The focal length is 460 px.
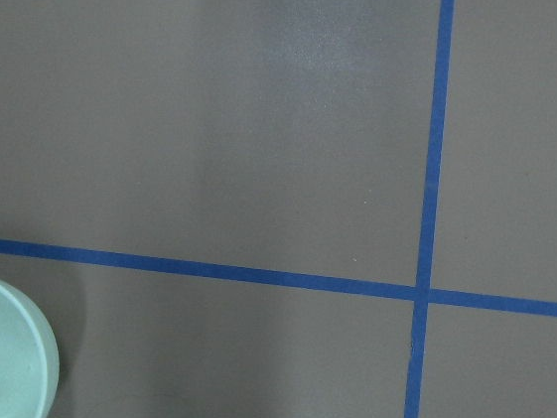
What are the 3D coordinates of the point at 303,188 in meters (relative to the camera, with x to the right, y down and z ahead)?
(0.018, -0.015, 0.338)

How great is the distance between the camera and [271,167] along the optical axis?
0.339 meters

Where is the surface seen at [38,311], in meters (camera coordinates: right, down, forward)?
(-0.165, 0.070, 0.317)

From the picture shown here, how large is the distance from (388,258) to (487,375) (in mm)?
108

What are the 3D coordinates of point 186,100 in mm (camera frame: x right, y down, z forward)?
(-69, -81, 344)

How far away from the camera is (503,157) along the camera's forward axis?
0.335 m

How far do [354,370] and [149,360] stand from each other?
14.8cm

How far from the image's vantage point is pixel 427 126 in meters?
0.338

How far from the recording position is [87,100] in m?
0.346

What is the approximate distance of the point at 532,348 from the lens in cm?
32.6

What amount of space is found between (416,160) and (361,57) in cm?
8.8

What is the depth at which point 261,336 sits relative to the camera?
33.1cm

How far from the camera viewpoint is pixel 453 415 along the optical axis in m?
0.324

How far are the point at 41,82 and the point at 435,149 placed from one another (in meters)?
0.300

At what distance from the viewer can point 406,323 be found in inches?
12.97

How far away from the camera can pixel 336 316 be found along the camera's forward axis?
331mm

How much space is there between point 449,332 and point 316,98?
19.6 centimetres

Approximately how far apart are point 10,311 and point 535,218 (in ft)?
1.254
